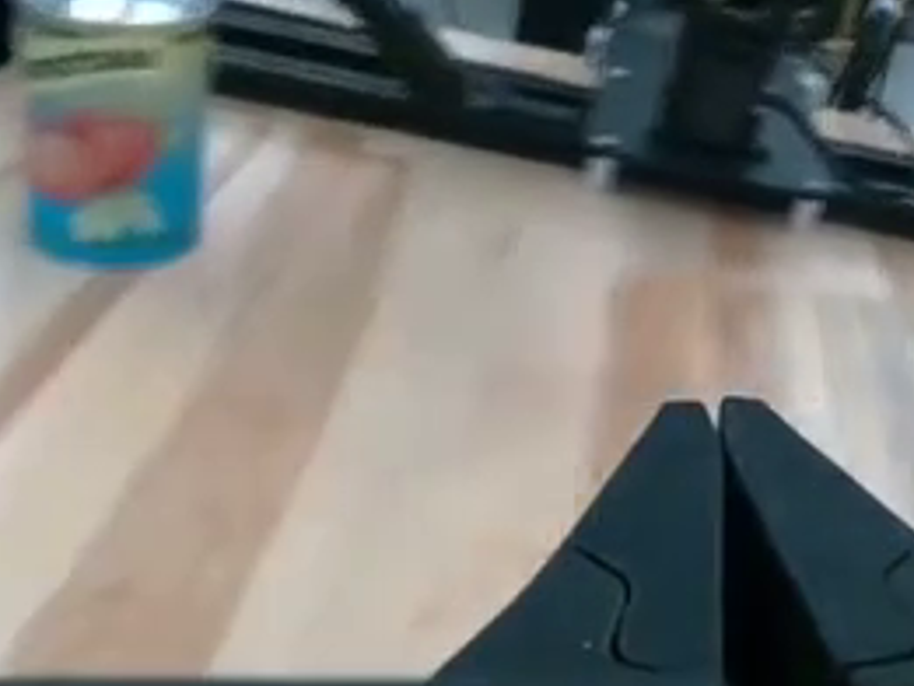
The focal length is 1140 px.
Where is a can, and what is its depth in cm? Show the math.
Position in the image: (110, 22)
Edge pixels: (29, 115), (201, 115)
Size in the image = 201 − 29 = 172 px
Physical size ≈ 5.9 cm
Depth = focal length × physical size / size in the image = 1140 × 5.9 / 172 = 39.1 cm
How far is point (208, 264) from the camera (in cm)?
45.3
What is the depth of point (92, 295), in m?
0.419
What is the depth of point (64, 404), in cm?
36.5
